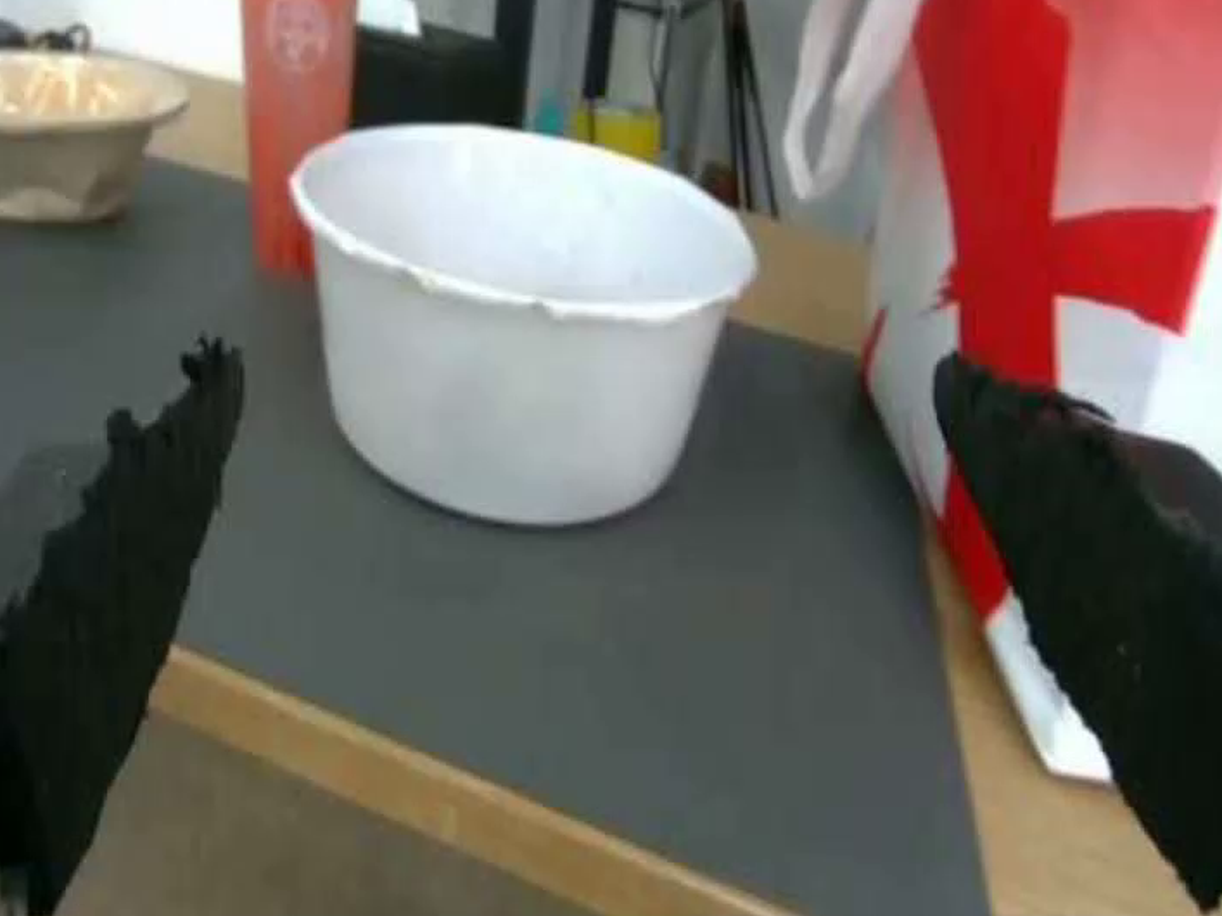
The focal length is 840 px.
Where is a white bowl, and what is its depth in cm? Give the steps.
Location: (524, 381)
Opposite edges: (316, 256), (700, 388)
Size in the image = √((700 − 316)² + (388 − 256)²) = 406 px
Actual size ≈ 18.1 cm
Distance from the camera = focal length × actual size / size in the image = 840 × 18.1 / 406 = 37.4 cm
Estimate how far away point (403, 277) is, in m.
0.338
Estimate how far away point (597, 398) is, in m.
0.357
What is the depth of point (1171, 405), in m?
0.278
